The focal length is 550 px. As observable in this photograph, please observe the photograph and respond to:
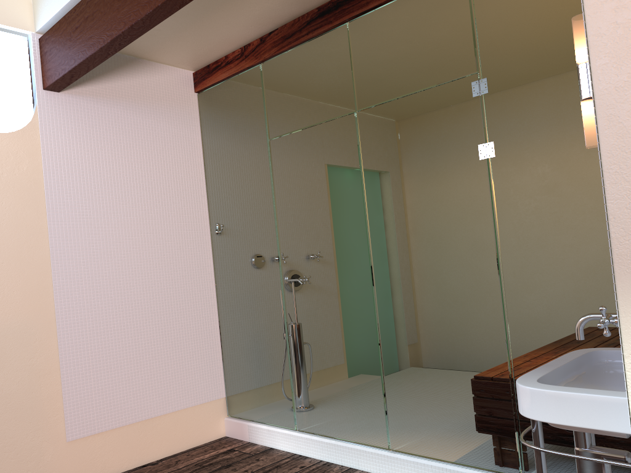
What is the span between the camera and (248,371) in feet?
11.7

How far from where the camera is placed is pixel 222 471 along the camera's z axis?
3.09 m

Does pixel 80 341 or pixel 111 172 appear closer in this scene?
pixel 80 341

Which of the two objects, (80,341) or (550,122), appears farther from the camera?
(80,341)

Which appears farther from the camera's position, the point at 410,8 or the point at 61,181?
the point at 61,181

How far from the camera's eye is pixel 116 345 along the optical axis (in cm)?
320

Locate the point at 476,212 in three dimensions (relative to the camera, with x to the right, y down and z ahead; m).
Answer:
(0.71, -0.20, 2.41)

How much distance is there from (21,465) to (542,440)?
2573 mm

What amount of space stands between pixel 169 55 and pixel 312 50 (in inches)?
40.8

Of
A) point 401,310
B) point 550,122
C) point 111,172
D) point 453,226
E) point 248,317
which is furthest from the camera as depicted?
point 248,317

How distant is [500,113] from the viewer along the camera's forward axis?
2320 millimetres

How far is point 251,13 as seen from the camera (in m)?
3.04

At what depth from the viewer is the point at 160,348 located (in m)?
3.41

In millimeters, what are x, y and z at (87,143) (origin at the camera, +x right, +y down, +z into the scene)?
(-1329, -669, 3188)

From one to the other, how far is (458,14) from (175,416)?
2.79 metres

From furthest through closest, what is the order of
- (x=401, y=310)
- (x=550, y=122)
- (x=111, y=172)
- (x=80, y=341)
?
(x=111, y=172)
(x=80, y=341)
(x=401, y=310)
(x=550, y=122)

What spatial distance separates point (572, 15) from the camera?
2.13 metres

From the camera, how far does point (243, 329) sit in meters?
3.57

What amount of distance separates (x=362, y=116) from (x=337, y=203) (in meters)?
0.47

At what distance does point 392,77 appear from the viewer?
2.70m

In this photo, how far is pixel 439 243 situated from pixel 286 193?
1055mm

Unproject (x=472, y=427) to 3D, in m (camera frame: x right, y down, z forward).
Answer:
(0.72, 0.77, 2.50)

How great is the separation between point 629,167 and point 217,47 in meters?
2.92
